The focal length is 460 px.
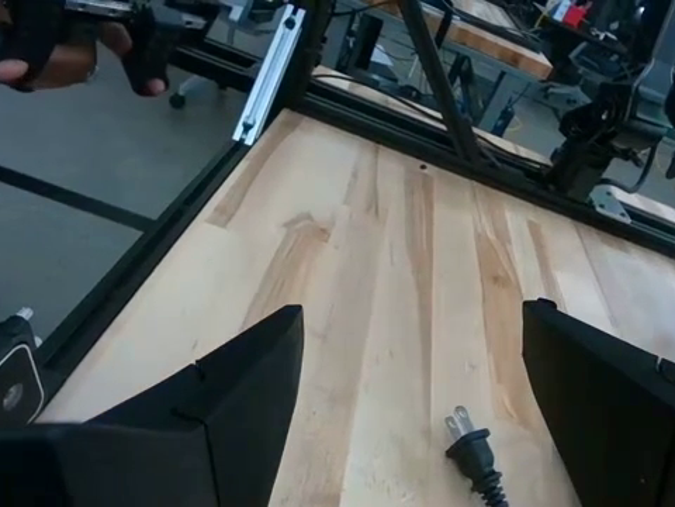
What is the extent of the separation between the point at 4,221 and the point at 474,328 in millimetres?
1446

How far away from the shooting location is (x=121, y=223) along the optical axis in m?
1.479

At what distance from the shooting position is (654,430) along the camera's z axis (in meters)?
0.059

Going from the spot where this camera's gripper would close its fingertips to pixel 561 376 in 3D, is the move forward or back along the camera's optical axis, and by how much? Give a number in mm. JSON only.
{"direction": "back", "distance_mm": 24}

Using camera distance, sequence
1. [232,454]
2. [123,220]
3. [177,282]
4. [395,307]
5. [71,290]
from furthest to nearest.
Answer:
[123,220] → [71,290] → [395,307] → [177,282] → [232,454]

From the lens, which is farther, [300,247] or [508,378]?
[300,247]

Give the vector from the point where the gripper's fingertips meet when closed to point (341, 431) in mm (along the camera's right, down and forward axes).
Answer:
(-19, 78, 141)

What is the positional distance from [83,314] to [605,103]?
0.499 metres

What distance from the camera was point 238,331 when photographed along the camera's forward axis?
281mm

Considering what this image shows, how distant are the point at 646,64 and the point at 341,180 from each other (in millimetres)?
318

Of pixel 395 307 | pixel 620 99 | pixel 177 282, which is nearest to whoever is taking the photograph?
pixel 177 282

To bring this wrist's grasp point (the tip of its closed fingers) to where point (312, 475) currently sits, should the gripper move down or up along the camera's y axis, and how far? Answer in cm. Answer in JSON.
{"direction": "down", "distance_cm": 9.1}

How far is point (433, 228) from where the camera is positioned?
43.1 cm

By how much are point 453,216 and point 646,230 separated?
282mm

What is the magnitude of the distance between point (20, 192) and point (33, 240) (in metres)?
0.223

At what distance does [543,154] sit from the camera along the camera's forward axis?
59.7 centimetres

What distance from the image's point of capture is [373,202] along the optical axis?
0.435 meters

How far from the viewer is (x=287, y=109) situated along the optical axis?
1.729 ft

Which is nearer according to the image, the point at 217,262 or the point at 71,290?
the point at 217,262

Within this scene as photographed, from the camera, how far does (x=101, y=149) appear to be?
1711mm

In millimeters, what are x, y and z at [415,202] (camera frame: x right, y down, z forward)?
(79, -52, 459)

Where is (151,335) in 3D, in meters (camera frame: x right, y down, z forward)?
(-0.102, 0.045, 0.263)

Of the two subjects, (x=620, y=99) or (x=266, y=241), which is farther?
(x=620, y=99)

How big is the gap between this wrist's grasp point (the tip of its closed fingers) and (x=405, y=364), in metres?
0.197

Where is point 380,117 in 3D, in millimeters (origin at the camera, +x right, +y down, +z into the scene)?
(52, -163, 548)

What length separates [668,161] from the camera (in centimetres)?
42.0

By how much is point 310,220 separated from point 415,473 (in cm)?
21.3
